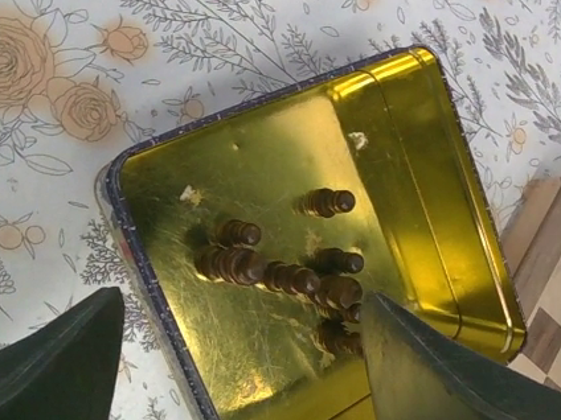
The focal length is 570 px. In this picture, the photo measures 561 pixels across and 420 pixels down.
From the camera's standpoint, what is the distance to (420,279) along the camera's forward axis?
330 millimetres

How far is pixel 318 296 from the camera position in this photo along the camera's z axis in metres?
0.286

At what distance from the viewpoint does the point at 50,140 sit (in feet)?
0.829

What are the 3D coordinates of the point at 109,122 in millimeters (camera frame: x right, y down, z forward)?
(-81, -41, 264)

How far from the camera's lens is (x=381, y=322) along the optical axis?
12.9 centimetres

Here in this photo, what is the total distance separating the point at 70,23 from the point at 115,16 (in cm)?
2.1

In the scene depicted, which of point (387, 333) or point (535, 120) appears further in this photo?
point (535, 120)

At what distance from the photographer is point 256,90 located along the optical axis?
29.8cm

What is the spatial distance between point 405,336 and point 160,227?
179 millimetres

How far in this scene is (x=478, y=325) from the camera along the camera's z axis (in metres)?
0.318

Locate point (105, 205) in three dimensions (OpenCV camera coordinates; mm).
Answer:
(-80, -2, 254)

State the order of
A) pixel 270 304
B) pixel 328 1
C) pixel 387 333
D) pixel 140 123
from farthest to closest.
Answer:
pixel 328 1 → pixel 270 304 → pixel 140 123 → pixel 387 333

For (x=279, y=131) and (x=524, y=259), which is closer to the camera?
(x=279, y=131)

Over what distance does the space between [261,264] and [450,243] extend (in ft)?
0.382

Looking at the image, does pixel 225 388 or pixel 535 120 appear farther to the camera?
pixel 535 120

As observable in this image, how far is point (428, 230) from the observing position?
320mm

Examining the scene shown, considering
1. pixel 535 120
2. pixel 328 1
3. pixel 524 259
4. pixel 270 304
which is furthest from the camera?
pixel 535 120

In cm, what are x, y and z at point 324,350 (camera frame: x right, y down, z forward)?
(2.3, 7.6, 30.4)

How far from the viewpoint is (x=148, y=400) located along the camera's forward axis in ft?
0.873

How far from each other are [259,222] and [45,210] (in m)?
0.103

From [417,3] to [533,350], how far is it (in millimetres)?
219

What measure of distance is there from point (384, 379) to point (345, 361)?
18.8 centimetres

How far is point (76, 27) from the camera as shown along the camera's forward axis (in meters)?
0.260
